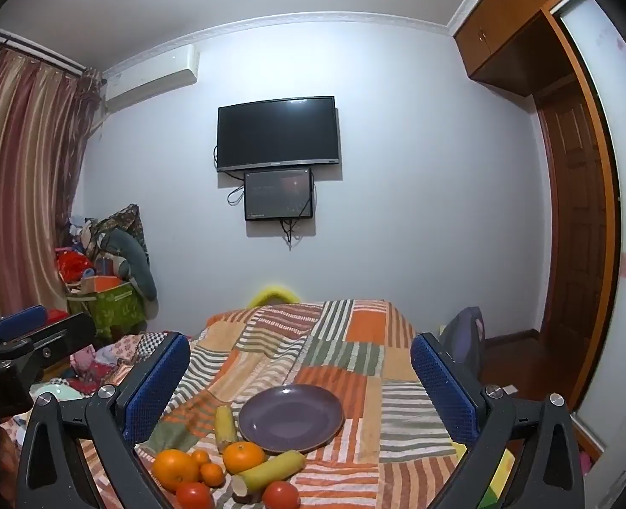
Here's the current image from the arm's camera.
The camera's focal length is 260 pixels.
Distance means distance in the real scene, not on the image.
(1) Kindly provide the distance between pixel (348, 109) and pixel (384, 188).
Solution: I get 0.55 meters.
(2) What's the distance between pixel (180, 199) and pixel (181, 458)?
Solution: Around 1.61 meters.
(3) Looking at this photo, what's the depth of pixel (384, 188)?
Solution: It's 1.50 meters away.
(4) For pixel (348, 109) and pixel (181, 458), which is farther from the camera?
Solution: Pixel (348, 109), I'd say.
(5) Tell me the depth offset from pixel (473, 342) to pixel (180, 199).
Solution: Estimated 0.26 meters.
(6) For this image, determine the depth of pixel (282, 173).
Solution: Maybe 1.43 meters.
